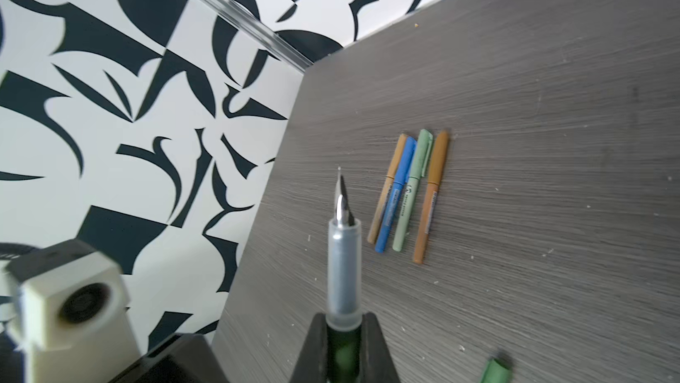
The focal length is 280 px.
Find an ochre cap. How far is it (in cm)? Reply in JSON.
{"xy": [440, 145], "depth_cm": 31.2}
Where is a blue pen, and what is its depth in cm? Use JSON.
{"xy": [401, 176], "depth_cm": 34.2}
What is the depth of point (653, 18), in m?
0.217
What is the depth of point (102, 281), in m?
0.142
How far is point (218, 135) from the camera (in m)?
0.664
